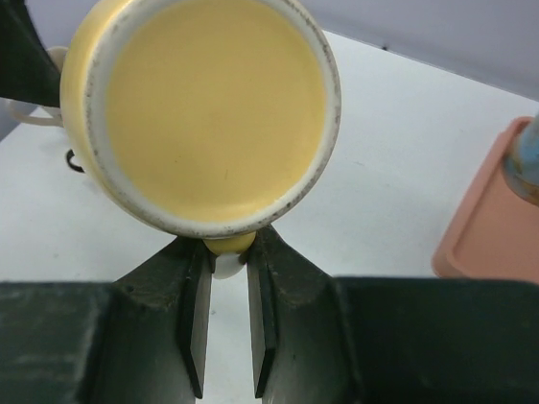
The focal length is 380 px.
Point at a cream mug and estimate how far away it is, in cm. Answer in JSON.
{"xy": [199, 83], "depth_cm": 7.4}
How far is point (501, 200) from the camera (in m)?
0.434
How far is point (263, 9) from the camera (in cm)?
7.4
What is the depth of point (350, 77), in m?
0.591
